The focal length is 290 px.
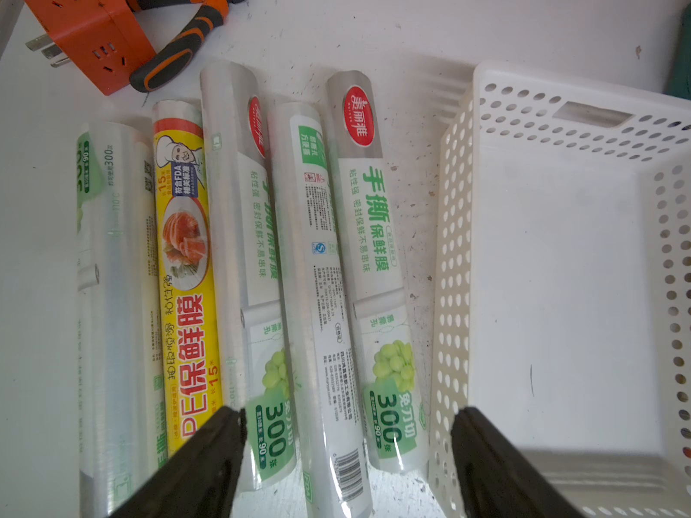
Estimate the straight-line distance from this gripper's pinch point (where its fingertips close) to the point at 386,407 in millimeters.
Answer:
127

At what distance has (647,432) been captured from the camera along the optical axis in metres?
0.274

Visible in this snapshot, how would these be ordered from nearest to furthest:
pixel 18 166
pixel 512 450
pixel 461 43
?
pixel 512 450 → pixel 18 166 → pixel 461 43

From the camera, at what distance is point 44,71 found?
26.5 centimetres

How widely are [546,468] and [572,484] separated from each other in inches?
0.90

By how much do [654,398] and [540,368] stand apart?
0.120m

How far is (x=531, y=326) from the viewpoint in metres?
0.280

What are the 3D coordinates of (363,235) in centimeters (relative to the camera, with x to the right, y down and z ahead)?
(1.4, -1.7, 22.7)

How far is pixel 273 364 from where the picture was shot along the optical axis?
209 mm

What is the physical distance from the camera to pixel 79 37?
0.220 metres

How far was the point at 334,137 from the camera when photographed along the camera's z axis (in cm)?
24.5

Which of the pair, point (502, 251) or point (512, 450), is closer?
point (512, 450)

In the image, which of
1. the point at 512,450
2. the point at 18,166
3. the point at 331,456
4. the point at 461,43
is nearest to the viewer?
the point at 512,450

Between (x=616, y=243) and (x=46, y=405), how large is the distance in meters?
0.537

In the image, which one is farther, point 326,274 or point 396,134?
point 396,134

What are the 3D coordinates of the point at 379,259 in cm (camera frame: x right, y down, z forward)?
(2.7, 0.0, 22.4)

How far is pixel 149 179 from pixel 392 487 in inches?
12.32

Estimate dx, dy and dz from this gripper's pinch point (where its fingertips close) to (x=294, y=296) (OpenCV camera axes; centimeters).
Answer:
(-3.9, -2.4, 12.2)

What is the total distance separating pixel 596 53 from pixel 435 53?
0.686 feet

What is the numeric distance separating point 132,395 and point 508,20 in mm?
511

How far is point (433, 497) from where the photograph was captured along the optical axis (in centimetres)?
24.8

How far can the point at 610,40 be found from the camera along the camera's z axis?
353mm

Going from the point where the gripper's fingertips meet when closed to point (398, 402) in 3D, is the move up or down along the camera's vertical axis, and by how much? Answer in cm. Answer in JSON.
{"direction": "down", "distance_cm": 4.7}

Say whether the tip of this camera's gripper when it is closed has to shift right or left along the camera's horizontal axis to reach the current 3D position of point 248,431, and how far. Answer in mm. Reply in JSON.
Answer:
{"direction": "left", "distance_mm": 66}

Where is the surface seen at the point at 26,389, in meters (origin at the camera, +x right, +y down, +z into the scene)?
(-0.245, 0.094, 0.226)

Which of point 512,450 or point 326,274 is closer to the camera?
point 512,450

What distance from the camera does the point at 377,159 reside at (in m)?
0.242
